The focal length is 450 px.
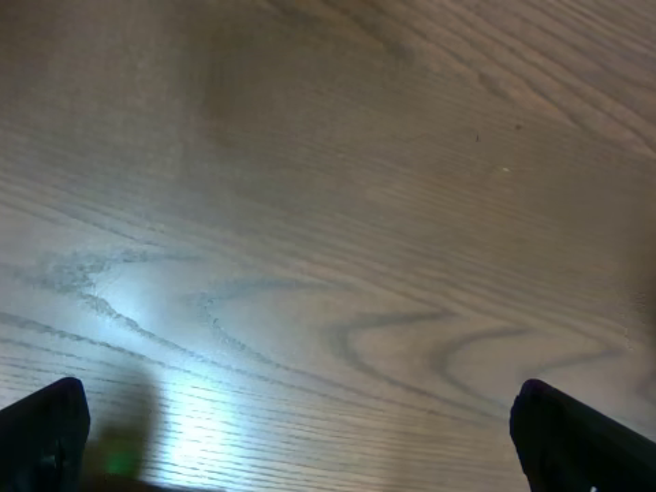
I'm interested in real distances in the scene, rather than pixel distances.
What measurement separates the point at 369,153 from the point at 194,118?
0.132 meters

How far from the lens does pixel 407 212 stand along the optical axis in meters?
0.361

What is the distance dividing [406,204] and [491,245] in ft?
0.287

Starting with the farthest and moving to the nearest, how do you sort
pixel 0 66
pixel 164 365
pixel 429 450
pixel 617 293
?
pixel 617 293 > pixel 429 450 > pixel 164 365 > pixel 0 66

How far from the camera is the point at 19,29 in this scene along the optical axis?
26.6 cm

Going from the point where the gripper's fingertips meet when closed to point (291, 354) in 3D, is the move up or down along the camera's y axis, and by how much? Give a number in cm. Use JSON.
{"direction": "down", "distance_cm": 5.3}

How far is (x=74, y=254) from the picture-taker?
295mm

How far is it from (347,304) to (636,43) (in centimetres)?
33.4

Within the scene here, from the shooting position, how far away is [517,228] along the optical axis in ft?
1.285

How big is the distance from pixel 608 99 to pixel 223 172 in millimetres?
336

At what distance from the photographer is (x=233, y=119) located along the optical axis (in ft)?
1.021

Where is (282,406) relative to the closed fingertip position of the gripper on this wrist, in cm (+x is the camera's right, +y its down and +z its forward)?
(-3.0, 9.6, 26.2)

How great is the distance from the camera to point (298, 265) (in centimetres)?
34.2

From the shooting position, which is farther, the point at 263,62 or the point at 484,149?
the point at 484,149

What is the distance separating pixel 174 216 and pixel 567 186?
332 mm

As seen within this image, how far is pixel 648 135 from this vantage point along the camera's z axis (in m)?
0.415

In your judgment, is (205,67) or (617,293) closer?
(205,67)

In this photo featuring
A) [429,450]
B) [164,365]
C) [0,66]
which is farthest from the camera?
[429,450]

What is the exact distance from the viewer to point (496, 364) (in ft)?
1.343

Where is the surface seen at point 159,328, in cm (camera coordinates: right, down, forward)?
(-12.5, 6.1, 32.0)

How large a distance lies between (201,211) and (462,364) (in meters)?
0.260

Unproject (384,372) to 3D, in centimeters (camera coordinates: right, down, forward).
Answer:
(4.7, 10.7, 37.9)

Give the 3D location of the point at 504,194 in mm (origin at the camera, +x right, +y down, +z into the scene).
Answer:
(148, -43, 383)

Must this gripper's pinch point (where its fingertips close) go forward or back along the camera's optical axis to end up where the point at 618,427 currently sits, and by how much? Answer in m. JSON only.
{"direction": "back", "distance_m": 0.021}

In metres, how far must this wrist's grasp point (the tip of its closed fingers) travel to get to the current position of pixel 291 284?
0.249

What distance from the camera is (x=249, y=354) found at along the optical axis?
342mm

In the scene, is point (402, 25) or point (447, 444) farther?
point (447, 444)
